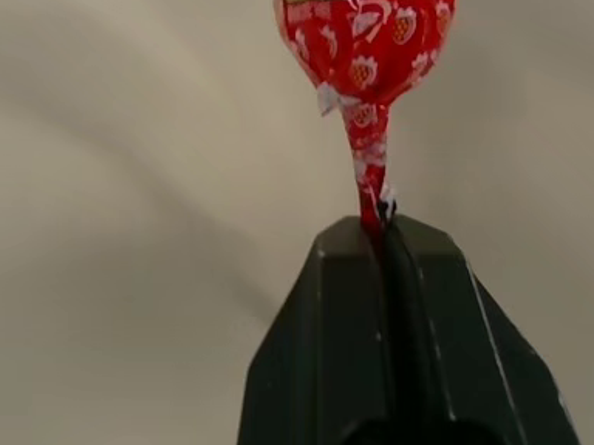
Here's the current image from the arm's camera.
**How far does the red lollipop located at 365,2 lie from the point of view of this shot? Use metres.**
0.084 meters

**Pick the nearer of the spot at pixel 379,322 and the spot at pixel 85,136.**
the spot at pixel 379,322

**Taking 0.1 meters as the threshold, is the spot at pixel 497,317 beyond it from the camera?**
no

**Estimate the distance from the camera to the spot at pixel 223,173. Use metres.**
0.122 meters

